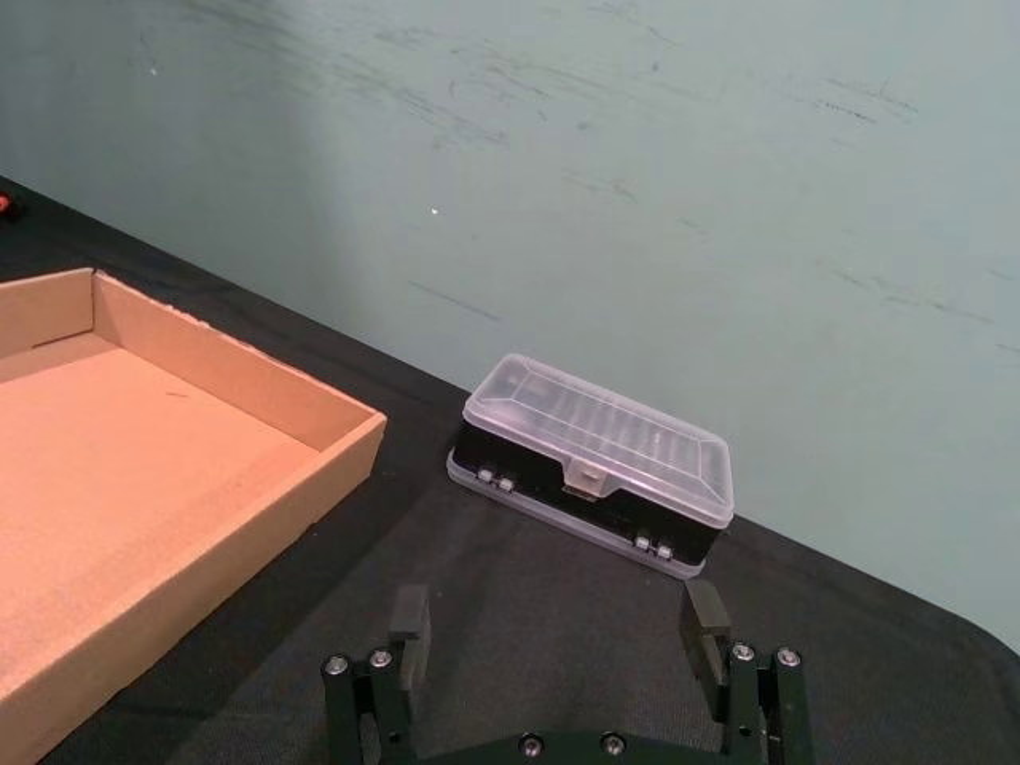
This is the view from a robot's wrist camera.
the depth at the box near (x=614, y=470) in inches? Just the number.

13.0

Let me know the length of the box near (x=614, y=470). In inches, please. Just the number.

5.9

